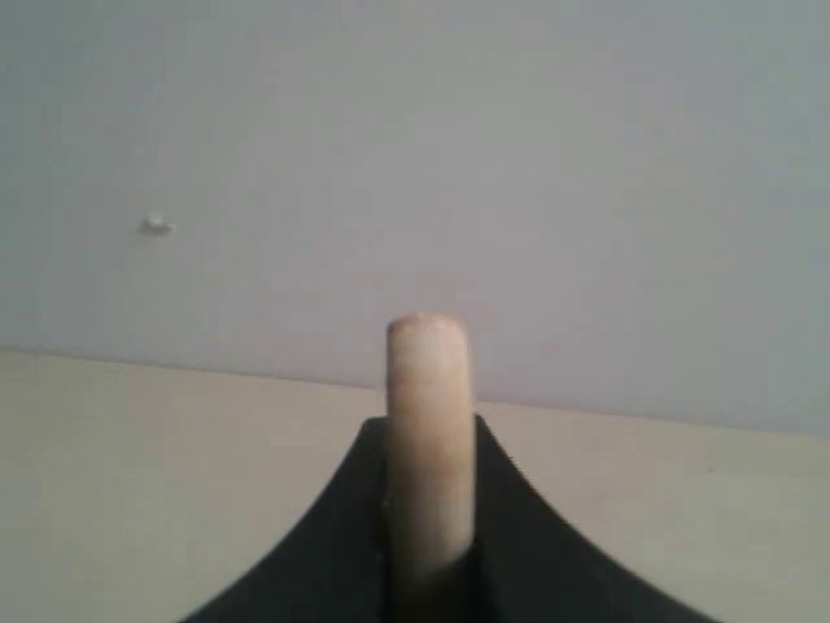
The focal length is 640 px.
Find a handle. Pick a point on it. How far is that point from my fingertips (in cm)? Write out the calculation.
Where the fingertips would meet: pixel (421, 466), depth: about 12.0 cm
Handle: pixel (428, 415), depth: about 8.0 cm
Forward = object depth - fingertip depth = 8.0 - 12.0 = -4.0 cm
Right of the fingertips: about 0.0 cm
Down from the fingertips: about -1.7 cm
Distance = sqrt(forward^2 + right^2 + down^2) = sqrt((-4.0)^2 + 0.0^2 + (-1.7)^2) = 4.3 cm
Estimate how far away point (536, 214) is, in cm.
40.7
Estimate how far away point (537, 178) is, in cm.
39.7
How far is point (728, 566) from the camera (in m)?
0.313
